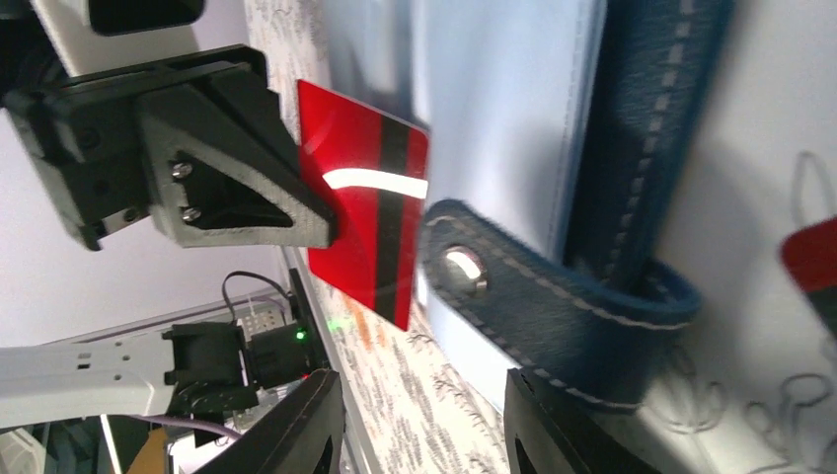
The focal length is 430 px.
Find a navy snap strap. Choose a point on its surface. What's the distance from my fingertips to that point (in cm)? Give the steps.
Where the fingertips would meet: pixel (428, 391), depth ≈ 9.5 cm
Navy snap strap: pixel (588, 335), depth ≈ 5.9 cm
Forward = object depth - fingertip depth = 5.9 - 9.5 = -3.6 cm
Right of the fingertips ≈ 2.2 cm
Down from the fingertips ≈ -2.1 cm
Straight-line distance = sqrt(forward^2 + right^2 + down^2) = sqrt((-3.6)^2 + 2.2^2 + (-2.1)^2) = 4.7 cm
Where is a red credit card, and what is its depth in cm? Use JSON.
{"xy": [361, 148], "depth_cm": 13.2}
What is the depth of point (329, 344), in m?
0.421
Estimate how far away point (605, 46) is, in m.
0.061
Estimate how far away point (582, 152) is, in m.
0.067
